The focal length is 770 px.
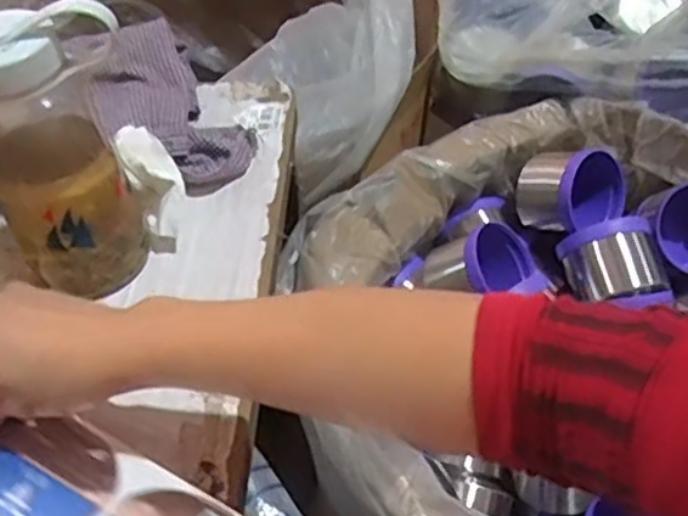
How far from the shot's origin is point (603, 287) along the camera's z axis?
82.4cm

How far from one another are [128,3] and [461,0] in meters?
0.579

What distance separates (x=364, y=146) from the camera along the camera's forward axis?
90.2 cm

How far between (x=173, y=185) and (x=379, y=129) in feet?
1.249

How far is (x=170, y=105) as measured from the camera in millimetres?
678

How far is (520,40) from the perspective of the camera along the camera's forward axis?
0.980 metres

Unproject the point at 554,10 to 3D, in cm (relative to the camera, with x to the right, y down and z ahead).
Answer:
(27.5, -32.3, 99.0)

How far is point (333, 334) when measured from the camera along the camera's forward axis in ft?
1.171

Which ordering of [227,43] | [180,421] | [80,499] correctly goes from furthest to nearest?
[227,43] > [180,421] > [80,499]

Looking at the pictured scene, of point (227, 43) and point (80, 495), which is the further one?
point (227, 43)

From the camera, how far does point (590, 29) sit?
3.137ft

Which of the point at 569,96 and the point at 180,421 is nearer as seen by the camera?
the point at 180,421

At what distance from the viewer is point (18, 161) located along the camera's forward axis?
0.506 m

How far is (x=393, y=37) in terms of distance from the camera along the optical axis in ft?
3.208

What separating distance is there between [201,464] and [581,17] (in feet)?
2.486

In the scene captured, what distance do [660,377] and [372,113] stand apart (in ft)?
2.210

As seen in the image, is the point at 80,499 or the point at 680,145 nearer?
the point at 80,499

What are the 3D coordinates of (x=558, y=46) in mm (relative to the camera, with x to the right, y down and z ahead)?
(271, -267, 960)

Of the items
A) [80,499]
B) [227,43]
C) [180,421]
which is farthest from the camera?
[227,43]

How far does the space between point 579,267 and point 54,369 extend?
23.48 inches

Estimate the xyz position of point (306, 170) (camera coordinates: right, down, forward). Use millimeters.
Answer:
(-41, -97, 861)

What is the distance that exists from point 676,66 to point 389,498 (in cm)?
61.1

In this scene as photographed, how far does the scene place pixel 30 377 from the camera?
1.354 feet
